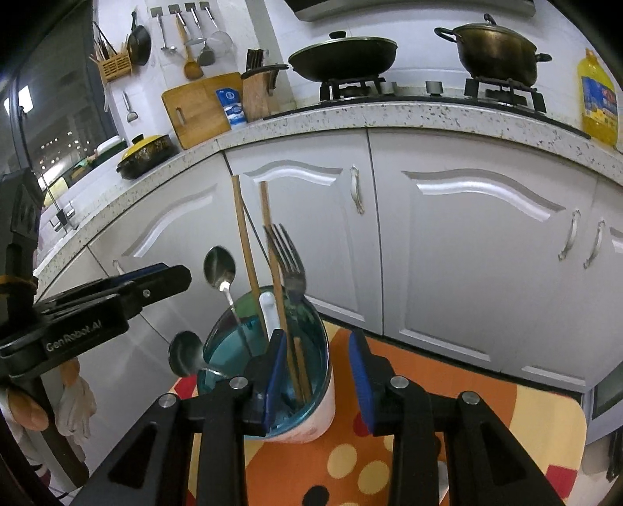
Prompt: Depth ordering question: the spot at (191, 160) in front of the spot at (438, 241) relative to the camera? (Y/N)
Response: N.

Prompt: How far is the spot at (243, 291) from where the picture was taken?
Response: Roughly 33.5 in.

Prompt: What's the spatial distance between the spot at (315, 86) and the spot at (296, 300)?
Response: Roughly 42.6 in.

Prompt: Next: the spot at (296, 300) or the spot at (142, 378), which is closer to the camera?
Response: The spot at (296, 300).

Prompt: Where along the depth axis is the spot at (325, 250), counting from the camera?
Response: Roughly 26.6 in.

Prompt: What is the distance between the camera and the spot at (315, 86)?
Response: Roughly 32.7 in.

Prompt: dist the spot at (243, 291) to the spot at (438, 241)?
Response: Roughly 26.2 in.

Prompt: For the log: distance between the spot at (191, 160) and the spot at (325, 250)?
Response: Roughly 18.0 in.

